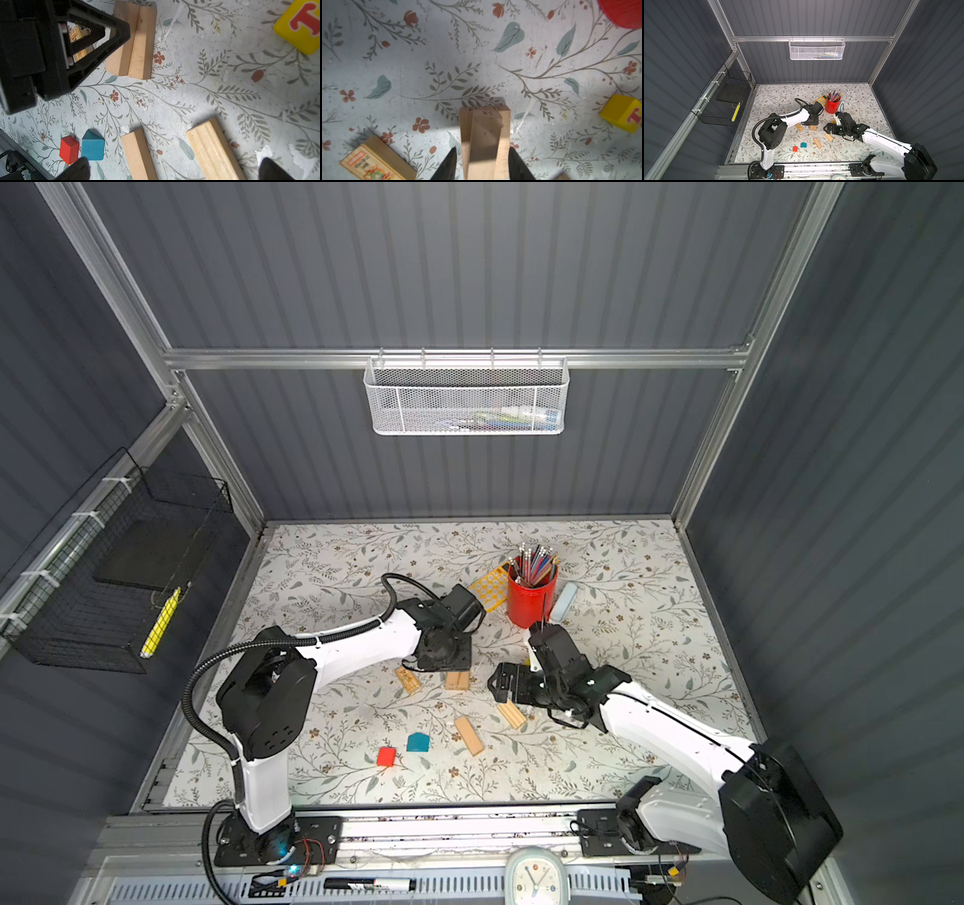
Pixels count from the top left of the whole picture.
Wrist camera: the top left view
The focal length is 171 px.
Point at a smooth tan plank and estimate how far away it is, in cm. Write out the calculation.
Pixel: (141, 166)
Edge pixels: (129, 171), (153, 164)
Size in pixels = sqrt((153 - 129)^2 + (171 - 164)^2) = 25 px
Physical size ≈ 2.9 cm
Distance = focal length * physical size / size in pixels = 171 * 2.9 / 25 = 19.8 cm
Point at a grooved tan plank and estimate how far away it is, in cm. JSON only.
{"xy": [216, 159], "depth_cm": 14.7}
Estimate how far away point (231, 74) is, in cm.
15.3
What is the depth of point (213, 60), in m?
0.161
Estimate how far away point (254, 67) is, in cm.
14.3
